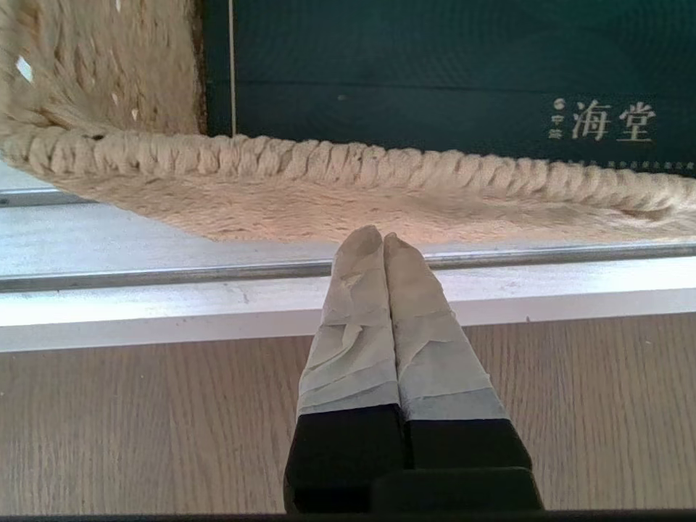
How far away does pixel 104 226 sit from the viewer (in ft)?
0.714

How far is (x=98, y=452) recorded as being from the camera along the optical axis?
30.1cm

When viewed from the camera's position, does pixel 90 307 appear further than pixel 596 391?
No

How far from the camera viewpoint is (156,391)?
0.305 metres

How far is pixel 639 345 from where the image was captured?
327mm

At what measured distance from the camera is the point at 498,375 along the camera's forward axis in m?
0.317

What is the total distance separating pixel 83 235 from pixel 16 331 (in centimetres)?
5.9

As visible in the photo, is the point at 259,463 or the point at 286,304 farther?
the point at 259,463

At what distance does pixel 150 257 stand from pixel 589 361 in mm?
287

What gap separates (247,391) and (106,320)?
0.115m

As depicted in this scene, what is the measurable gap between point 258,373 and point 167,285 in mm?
112

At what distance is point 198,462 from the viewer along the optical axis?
0.306m

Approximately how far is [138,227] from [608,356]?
307 millimetres

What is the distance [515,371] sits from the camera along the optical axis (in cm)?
32.0

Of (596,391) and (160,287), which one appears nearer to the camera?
(160,287)

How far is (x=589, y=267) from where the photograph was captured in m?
0.233

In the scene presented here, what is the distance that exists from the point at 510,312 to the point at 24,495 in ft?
1.065

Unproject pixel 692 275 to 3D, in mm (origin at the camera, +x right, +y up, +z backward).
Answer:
(175, -7, -243)

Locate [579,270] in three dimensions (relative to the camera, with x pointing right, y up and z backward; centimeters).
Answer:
(11.3, -0.5, -23.3)

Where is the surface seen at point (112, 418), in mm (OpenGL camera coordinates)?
(-155, -104, -302)

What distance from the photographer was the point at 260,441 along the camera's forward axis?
1.013ft
